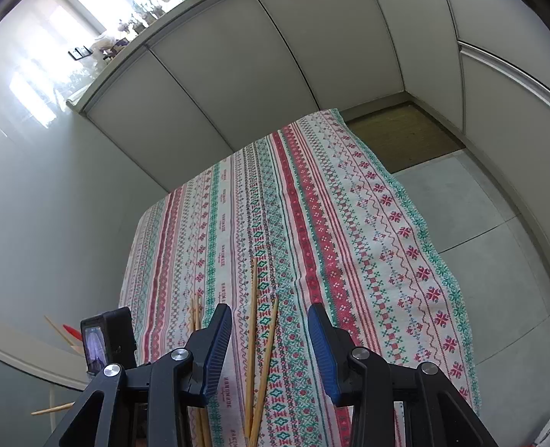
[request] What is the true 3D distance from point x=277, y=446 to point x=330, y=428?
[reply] ~6.7 cm
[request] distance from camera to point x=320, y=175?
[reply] ~37.4 cm
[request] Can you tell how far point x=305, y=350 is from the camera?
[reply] ~23.2 cm
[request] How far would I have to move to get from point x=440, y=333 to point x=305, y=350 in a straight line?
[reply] ~14.8 cm
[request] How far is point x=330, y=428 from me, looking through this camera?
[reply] ~16.8 cm
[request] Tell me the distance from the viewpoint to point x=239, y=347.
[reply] ~26.8 cm
